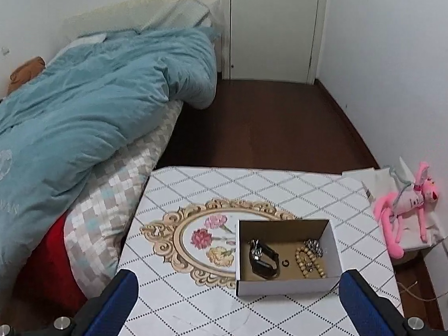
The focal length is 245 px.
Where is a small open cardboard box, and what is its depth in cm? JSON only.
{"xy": [286, 285], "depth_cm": 37.2}
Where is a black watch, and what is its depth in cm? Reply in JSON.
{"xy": [263, 263], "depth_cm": 41.6}
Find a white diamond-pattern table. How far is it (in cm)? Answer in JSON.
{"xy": [195, 326], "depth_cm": 36.7}
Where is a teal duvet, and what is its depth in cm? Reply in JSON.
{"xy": [48, 136], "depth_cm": 41.7}
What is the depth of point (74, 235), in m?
0.428
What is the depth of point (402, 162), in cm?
92.0
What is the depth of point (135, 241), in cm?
47.5
